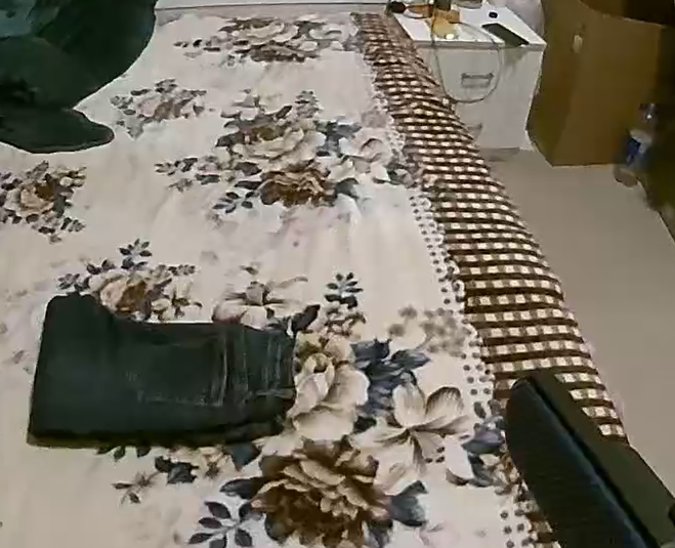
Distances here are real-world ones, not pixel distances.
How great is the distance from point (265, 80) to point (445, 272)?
0.803 meters

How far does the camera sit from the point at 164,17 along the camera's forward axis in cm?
189.4

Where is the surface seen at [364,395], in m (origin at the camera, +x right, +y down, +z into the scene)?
(0.040, 0.175, 0.907)

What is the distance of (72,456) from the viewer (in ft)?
2.633

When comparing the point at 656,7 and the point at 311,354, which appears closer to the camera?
the point at 311,354

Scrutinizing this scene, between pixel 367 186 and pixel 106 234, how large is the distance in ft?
1.717

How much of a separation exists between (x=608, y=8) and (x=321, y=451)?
2.012 meters

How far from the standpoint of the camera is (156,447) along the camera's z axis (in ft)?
2.736

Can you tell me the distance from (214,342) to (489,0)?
1674mm

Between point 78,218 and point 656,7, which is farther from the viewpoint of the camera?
point 656,7

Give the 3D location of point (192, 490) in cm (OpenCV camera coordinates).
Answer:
(-18.2, 28.9, 79.4)

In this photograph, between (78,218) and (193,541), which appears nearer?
(193,541)

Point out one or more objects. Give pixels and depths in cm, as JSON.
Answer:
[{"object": "brown box", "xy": [596, 72], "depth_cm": 192.7}, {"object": "little white nightstand", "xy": [483, 56], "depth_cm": 190.3}]

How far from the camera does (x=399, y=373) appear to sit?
93.6cm

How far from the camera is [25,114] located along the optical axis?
4.487 feet

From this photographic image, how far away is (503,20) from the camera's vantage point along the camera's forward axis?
1971 millimetres

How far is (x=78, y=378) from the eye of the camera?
0.897 m

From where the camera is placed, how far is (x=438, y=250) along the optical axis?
3.718ft
